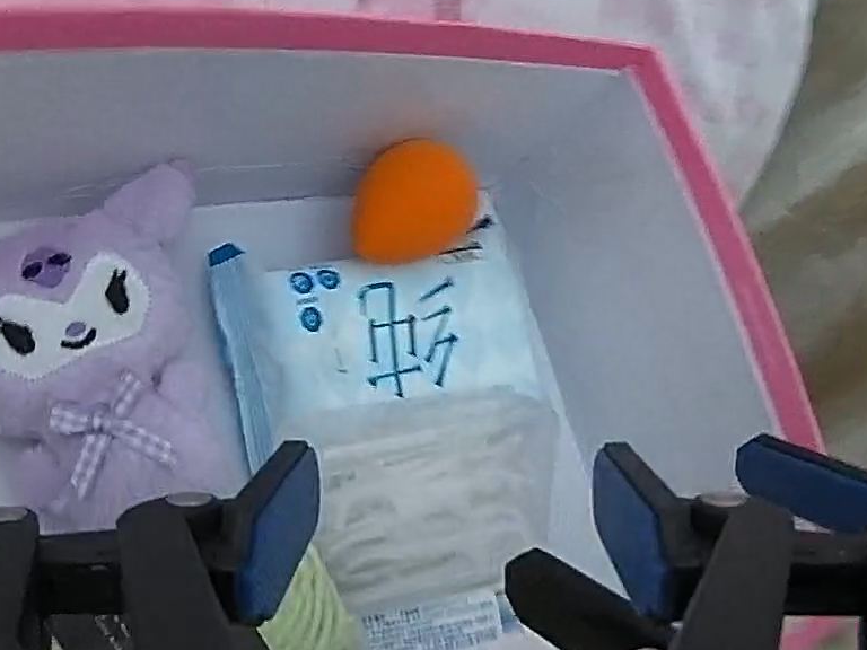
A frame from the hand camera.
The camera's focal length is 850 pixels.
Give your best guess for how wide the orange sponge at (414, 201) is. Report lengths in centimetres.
4.4 centimetres
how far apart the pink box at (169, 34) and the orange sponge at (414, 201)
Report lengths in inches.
About 4.2 inches, straight-line.
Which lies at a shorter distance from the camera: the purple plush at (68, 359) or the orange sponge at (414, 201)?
The purple plush is closer to the camera.
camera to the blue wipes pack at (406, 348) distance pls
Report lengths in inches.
11.3 inches, roughly.
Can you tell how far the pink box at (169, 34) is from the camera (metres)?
0.196 metres, roughly.
